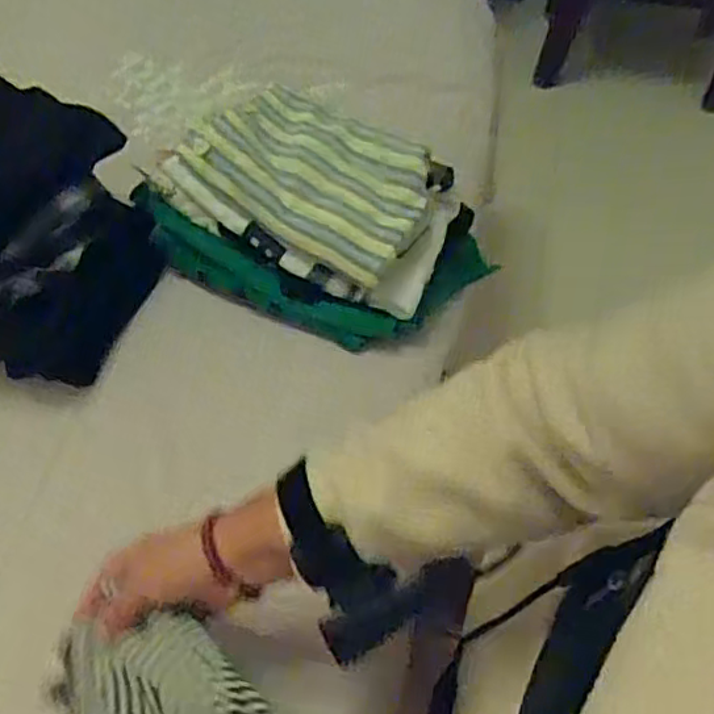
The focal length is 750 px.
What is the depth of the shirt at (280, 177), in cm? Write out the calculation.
Endpoints: (190, 128), (422, 233)
Real span ≈ 23.7 cm
Apparent span = √((422 − 190)² + (233 − 128)²) = 255 px
Distance = focal length × real span / apparent span = 750 × 23.7 / 255 = 69.7 cm
